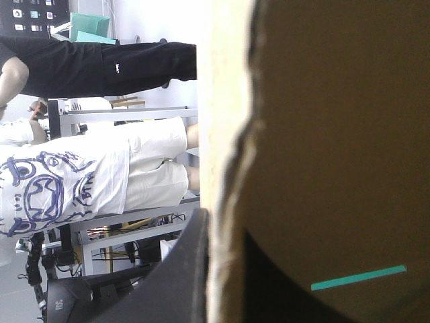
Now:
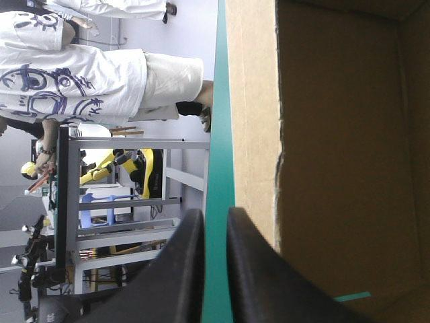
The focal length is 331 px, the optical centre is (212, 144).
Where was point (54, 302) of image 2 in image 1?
[63, 287]
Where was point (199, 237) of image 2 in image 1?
on the gripper
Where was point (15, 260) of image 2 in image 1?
[19, 245]
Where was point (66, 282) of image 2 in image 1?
[76, 263]
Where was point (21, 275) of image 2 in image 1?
[27, 260]
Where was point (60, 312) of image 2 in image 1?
[68, 298]
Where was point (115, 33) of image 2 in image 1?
[104, 1]
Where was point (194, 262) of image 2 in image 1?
on the gripper
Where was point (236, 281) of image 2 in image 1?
on the gripper
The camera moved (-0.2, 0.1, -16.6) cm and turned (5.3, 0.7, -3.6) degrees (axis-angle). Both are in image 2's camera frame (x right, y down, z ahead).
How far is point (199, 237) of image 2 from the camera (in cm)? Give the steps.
In image 1: it moves with the camera, so can't triangulate
Estimated depth ≈ 9.6 cm
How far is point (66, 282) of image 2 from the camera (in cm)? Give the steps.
In image 1: (76, 263)
Lens distortion: small
With the camera's turn undone = (76, 263) rotated by (-5.3, -0.7, 3.6) degrees = (57, 290)
Disparity in x = 57 - 66 = -9 px, too small to triangulate
Estimated depth ≈ 280.1 cm
